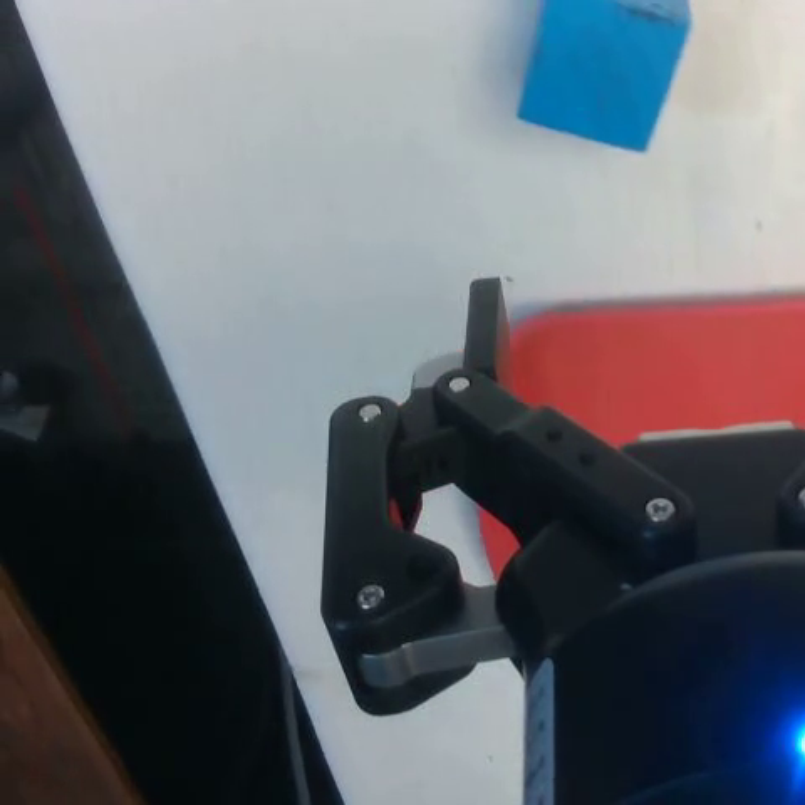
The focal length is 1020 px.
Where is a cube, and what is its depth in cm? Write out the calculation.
Pixel: (604, 69)
Endpoints: (533, 45), (673, 79)
Span in pixels = sqrt((673 - 533)^2 + (79 - 45)^2) = 144 px
True span: about 5.0 cm
Depth = focal length * true span / span in pixels = 1020 * 5.0 / 144 = 35.4 cm
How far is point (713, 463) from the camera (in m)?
0.151
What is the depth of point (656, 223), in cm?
44.7
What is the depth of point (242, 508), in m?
0.577
